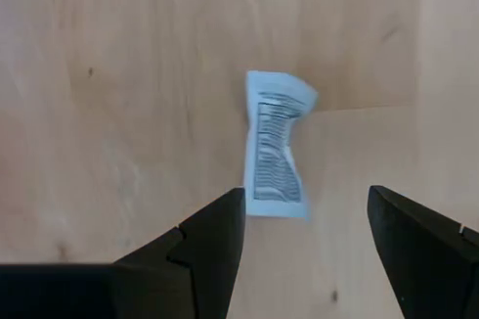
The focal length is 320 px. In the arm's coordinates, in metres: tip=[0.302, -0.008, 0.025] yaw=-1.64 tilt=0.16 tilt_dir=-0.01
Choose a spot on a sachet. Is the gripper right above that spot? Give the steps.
Sachet: at (276, 148)
Spot straight below the gripper: (299, 173)
Gap right in the picture: about -0.010 m
Gap up in the picture: about 0.011 m
Picture right, in the arm's axes = (cos(yaw), sin(yaw)) = (cos(-1.64), sin(-1.64)) = (-0.069, -0.998)
Picture up, in the arm's axes = (-sin(yaw), cos(yaw)) = (0.998, -0.069)
Move = gap right * picture right + gap up * picture up = -0.010 * (-0.069, -0.998) + 0.011 * (0.998, -0.069) = (0.012, 0.009) m
Goal = tip + move = (0.302, -0.008) + (0.012, 0.009) = (0.314, 0.001) m
Length of the move = sqrt(0.012^2 + 0.009^2) = 0.015 m
Lined up (within 0.02 m)? 0.015 < 0.02, so yes
